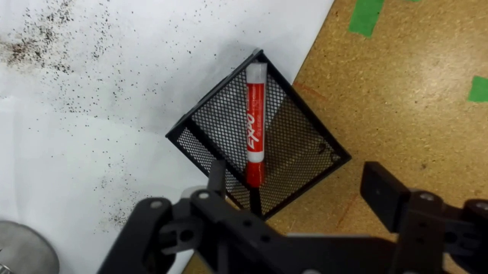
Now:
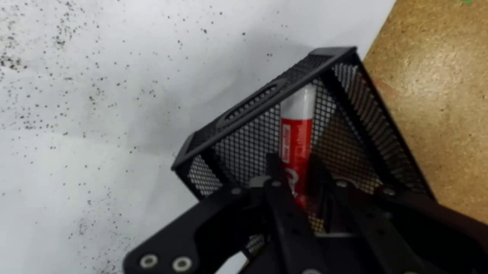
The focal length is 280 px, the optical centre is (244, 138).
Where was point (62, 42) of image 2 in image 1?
[97, 56]
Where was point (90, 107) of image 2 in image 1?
[113, 99]
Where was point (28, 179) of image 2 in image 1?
[69, 146]
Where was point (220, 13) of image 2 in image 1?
[200, 41]
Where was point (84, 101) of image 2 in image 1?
[109, 95]
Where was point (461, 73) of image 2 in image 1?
[367, 85]
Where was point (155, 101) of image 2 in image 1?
[156, 96]
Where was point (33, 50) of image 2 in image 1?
[78, 61]
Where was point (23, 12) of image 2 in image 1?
[74, 36]
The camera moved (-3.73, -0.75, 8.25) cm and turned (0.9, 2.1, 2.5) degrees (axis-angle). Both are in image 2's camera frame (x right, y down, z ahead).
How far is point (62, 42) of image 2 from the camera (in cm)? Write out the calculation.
Same point in image 1: (97, 56)
Lens distortion: small
With the camera's turn undone = (97, 56) rotated by (-0.9, -2.1, -2.5) degrees = (81, 66)
Parallax in y = 66 − 42 = 24 px
Pixels from centre = 66 − 138 = -72 px
Depth = (focal length × move down − pixels from centre × move ahead) ÷ parallax = (280 × (-0.75) − (-72) × 8.25) ÷ 24 = (-210 − (-594)) ÷ 24 = 384 ÷ 24 = 16.0 cm
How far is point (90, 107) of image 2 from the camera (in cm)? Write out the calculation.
Same point in image 1: (113, 99)
Lens distortion: small
With the camera's turn undone = (113, 99) rotated by (-0.9, -2.1, -2.5) degrees = (99, 109)
Parallax in x = 99 − 90 = 9 px, too small to triangulate
Depth ≈ 17.8 cm
